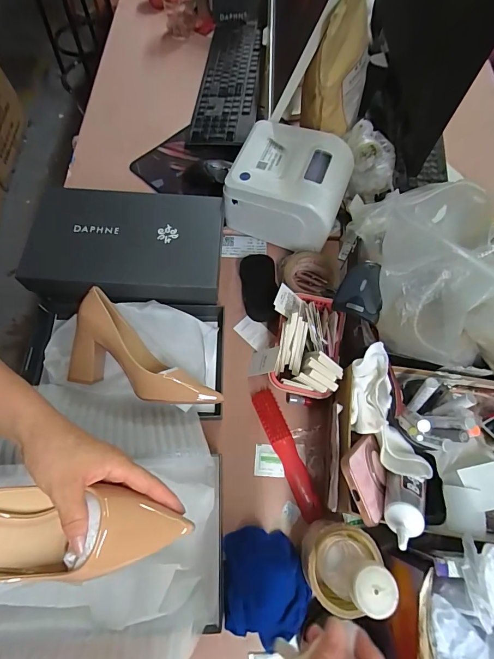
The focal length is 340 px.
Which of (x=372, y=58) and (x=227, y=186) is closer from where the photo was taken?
(x=227, y=186)

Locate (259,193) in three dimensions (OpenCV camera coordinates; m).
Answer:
(0.020, -0.217, 0.545)

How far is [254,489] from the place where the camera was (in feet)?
1.608

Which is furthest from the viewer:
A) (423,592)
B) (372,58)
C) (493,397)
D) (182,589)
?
(372,58)

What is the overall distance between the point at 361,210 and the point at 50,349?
1.916ft

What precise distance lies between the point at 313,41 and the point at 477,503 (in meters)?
0.678

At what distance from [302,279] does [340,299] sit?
0.538 ft

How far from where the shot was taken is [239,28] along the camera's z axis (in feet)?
2.849

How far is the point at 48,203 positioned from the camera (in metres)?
0.537

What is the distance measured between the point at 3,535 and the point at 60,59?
2056mm

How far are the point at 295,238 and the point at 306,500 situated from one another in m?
0.435

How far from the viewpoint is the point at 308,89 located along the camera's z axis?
60.4 centimetres

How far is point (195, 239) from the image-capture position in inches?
21.40

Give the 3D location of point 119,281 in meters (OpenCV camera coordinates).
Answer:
(-0.190, -0.072, 0.508)

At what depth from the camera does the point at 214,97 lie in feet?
2.501

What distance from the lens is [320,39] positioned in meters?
0.512

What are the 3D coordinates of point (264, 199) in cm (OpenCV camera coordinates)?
(2.8, -20.9, 54.8)

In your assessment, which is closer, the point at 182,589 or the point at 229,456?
the point at 182,589

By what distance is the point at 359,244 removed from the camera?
1.791 feet

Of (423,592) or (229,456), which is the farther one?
(229,456)

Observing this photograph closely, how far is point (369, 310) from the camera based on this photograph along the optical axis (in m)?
0.443

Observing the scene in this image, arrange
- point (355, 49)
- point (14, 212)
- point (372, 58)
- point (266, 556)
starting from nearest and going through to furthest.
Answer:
point (266, 556) < point (355, 49) < point (372, 58) < point (14, 212)

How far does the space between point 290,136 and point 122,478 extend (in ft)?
1.926
